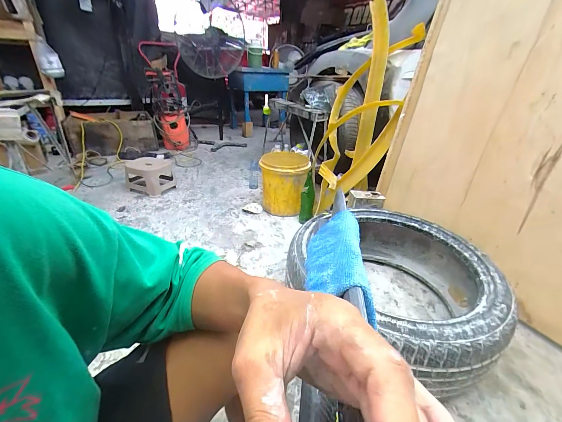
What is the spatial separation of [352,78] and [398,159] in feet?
1.76

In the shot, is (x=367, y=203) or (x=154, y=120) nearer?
(x=367, y=203)

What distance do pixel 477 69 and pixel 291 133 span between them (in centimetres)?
115.2

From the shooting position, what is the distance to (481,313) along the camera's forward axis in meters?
0.68

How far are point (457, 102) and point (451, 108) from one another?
0.091 ft

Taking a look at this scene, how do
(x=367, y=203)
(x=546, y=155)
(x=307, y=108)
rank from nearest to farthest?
(x=546, y=155) < (x=367, y=203) < (x=307, y=108)

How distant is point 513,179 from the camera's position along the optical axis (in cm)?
91.1

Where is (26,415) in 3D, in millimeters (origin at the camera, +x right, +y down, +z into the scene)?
(-206, 165, 219)

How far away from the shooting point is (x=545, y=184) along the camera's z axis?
852mm

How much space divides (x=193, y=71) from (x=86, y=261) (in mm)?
2333

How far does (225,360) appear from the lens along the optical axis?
352 mm

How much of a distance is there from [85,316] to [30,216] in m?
0.12

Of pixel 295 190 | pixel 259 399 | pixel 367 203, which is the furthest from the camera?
pixel 295 190

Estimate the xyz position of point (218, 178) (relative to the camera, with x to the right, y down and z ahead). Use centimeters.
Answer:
(-45.8, -24.1, 199.4)

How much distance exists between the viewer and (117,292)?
26.8 centimetres

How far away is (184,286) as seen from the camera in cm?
32.4

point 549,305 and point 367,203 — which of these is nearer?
point 549,305

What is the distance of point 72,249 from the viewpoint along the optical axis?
0.22 metres

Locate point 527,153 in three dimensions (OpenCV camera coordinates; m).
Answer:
(0.795, -0.184, 0.871)

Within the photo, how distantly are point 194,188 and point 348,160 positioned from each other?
984mm

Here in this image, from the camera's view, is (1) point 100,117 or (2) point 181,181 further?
(1) point 100,117

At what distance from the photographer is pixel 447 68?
105.3 cm

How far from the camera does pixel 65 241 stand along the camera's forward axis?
21.8 cm
